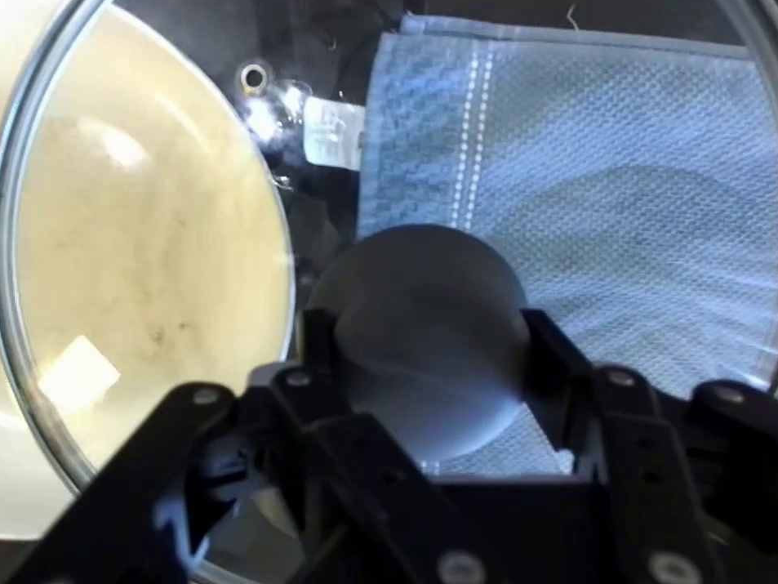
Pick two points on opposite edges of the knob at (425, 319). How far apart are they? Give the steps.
Physical span ≈ 6.2 cm
Edge pixels: (388, 229), (478, 448)
Apparent span = sqrt((478 - 388)^2 + (448 - 229)^2) = 237 px
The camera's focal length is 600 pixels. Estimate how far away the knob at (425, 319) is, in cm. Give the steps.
Depth = focal length * physical span / apparent span = 600 * 6.2 / 237 = 15.7 cm
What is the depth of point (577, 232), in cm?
35.4
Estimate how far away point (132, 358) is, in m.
0.355
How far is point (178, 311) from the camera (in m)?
0.351
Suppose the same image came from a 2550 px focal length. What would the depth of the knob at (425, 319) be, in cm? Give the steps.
Depth = focal length * physical span / apparent span = 2550 * 6.2 / 237 = 66.7 cm
